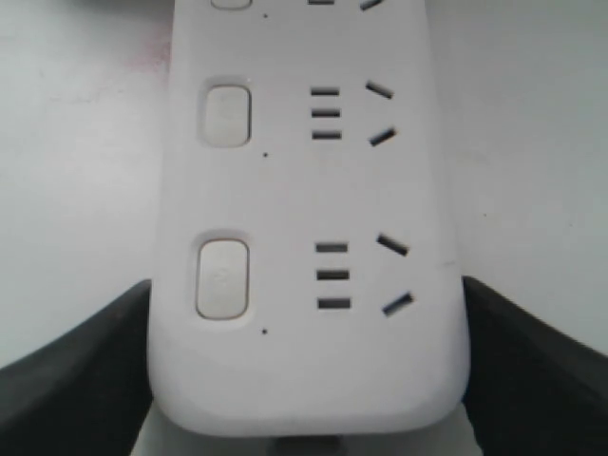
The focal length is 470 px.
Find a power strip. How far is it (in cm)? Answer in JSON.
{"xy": [307, 313], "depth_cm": 9.8}
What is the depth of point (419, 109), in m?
0.115
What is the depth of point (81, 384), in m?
0.078
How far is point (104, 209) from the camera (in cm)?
13.5
